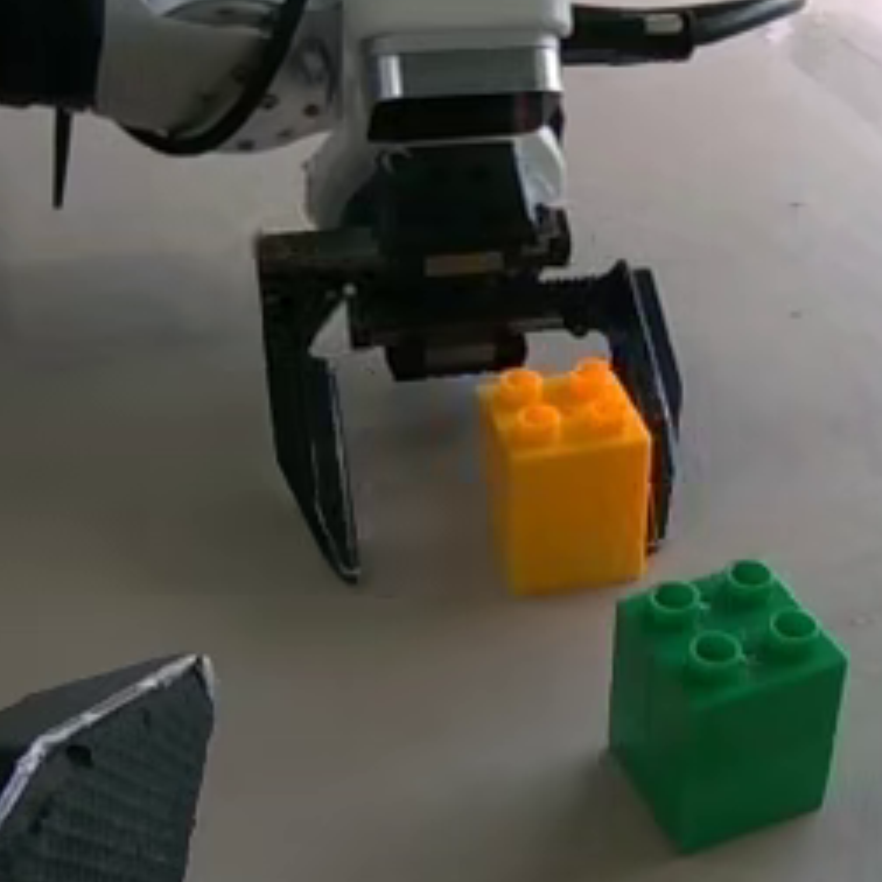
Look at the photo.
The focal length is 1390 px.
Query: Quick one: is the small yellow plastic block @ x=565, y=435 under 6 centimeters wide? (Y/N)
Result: Y
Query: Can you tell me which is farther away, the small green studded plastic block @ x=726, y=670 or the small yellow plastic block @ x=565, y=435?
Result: The small yellow plastic block
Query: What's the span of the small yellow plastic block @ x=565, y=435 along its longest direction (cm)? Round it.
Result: Around 5 centimeters
